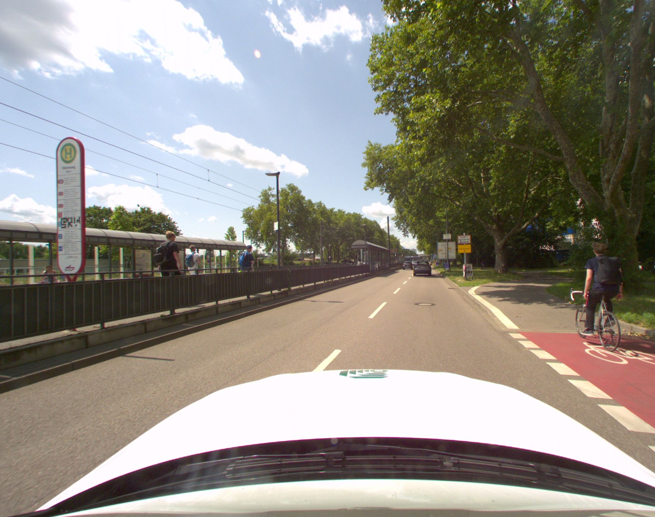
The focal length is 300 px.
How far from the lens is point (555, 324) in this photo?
21.7 ft

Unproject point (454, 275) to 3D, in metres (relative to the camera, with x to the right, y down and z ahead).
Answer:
(11.89, 1.60, 26.31)

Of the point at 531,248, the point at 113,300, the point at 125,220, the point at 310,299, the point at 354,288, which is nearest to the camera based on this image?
the point at 113,300

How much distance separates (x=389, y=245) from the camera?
48.2 metres

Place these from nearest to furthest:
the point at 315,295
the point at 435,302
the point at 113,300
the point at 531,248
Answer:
1. the point at 113,300
2. the point at 435,302
3. the point at 315,295
4. the point at 531,248

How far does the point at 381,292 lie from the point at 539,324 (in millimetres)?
8344

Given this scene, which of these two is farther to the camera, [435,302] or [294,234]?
[294,234]

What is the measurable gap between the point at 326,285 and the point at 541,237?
44772 millimetres

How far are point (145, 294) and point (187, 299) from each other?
3.25ft

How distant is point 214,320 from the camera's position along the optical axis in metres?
7.32

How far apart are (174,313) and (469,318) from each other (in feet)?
23.8

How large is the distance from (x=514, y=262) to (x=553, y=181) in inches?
1631

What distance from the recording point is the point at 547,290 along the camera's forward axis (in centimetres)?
1214

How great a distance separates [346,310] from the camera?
9.23 m

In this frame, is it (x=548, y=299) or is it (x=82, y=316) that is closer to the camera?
(x=82, y=316)

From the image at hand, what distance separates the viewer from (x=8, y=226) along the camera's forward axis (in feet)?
45.1

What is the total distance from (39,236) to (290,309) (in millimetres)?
12396

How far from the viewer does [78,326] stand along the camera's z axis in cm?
521

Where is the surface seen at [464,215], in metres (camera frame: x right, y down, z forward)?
(14.10, -4.32, 28.75)

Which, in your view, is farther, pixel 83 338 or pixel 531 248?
pixel 531 248

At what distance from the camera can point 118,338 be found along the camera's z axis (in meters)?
5.63

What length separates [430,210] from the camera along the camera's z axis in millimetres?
44751

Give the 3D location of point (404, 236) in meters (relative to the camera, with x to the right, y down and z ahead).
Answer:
(17.15, -4.80, 63.53)
